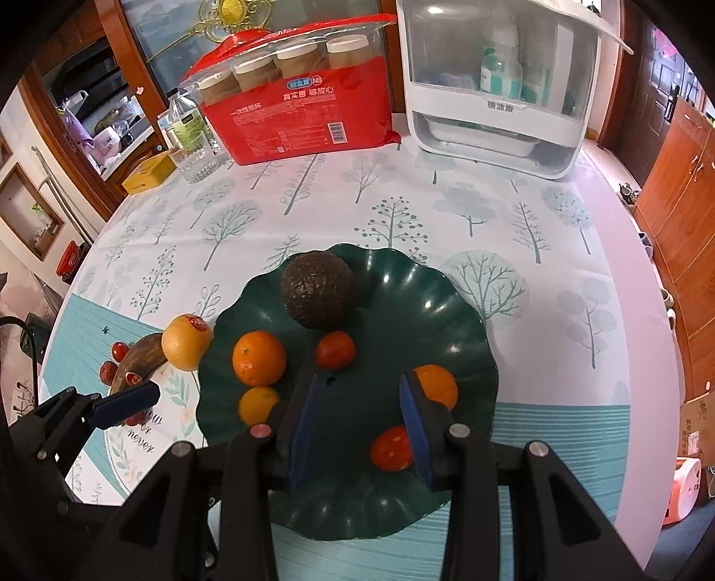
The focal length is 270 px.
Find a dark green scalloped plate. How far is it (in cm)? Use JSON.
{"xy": [410, 319], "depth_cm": 22.1}
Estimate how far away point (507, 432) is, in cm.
17.4
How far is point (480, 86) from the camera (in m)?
0.226
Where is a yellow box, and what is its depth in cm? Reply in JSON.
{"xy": [150, 174], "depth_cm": 45.2}
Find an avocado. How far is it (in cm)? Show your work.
Position in the image: (318, 281)
Endpoints: (317, 250), (317, 329)
Size in the image = 329 - 250 = 79 px
Actual size: about 6.1 cm
Depth = focal length * actual size / size in the image = 270 * 6.1 / 79 = 20.8 cm
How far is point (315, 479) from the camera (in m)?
0.173
